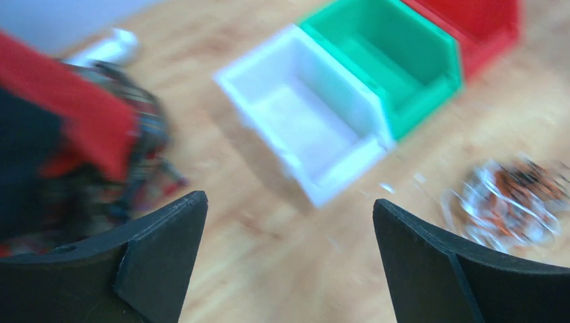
**Question:** Which direction, right or left, gets the white rectangular bin seen at <303, 102> over to the green rectangular bin seen at <394, 50>?
**Answer:** right

**Question:** Which vertical direction in the frame gets the white rectangular bin seen at <303, 102> over to the red rectangular bin seen at <481, 21>?
**Answer:** up

**Question:** Keeping the red rectangular bin seen at <481, 21> where it is, which way must the white rectangular bin seen at <303, 102> be moved to reach it, right or left?
**Answer:** right

**Question:** To be placed on the green rectangular bin seen at <394, 50>, does the white rectangular bin seen at <303, 102> have to go down or up in the frame?
**Answer:** up

